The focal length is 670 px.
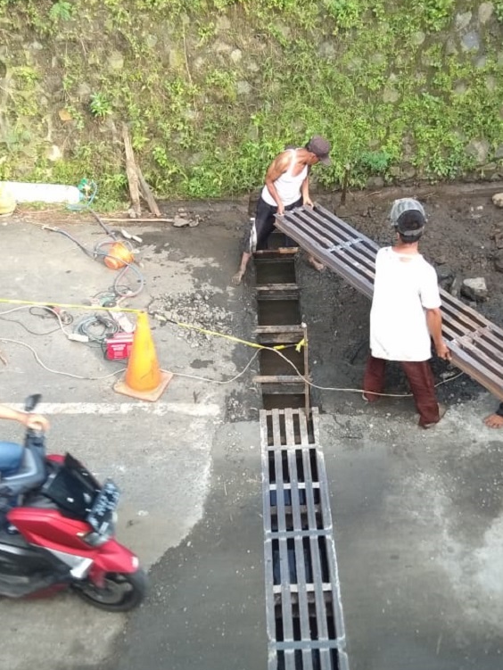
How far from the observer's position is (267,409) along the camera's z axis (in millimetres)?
5786

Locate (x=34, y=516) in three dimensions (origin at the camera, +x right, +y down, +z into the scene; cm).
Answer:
(-118, 99, 361)

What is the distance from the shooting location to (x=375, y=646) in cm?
389

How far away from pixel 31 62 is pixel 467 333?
6.14 m

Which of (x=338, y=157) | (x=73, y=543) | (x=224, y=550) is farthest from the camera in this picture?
(x=338, y=157)

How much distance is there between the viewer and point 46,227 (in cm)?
802

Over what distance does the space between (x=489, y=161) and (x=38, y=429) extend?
7221 mm

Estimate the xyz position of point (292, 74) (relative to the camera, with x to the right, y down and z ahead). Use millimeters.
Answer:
(500, -3160, 8286)

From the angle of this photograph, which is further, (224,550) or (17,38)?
(17,38)

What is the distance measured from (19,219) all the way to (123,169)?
4.72 feet

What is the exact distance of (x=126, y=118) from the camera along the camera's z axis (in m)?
8.41

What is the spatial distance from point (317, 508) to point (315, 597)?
761 millimetres

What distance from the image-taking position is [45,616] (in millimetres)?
4055

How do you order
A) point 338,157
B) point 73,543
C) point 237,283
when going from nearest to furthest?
1. point 73,543
2. point 237,283
3. point 338,157

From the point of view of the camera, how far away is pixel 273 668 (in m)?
3.79

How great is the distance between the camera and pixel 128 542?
4499 millimetres

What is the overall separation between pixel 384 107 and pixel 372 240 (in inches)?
84.6

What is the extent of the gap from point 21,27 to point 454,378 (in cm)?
641

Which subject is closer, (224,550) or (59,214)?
(224,550)

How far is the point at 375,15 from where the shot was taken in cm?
815

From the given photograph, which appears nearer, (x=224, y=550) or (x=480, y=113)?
(x=224, y=550)

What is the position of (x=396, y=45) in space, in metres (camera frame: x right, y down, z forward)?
(1.78, -3.52, 8.29)

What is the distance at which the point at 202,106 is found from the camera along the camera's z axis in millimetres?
8377
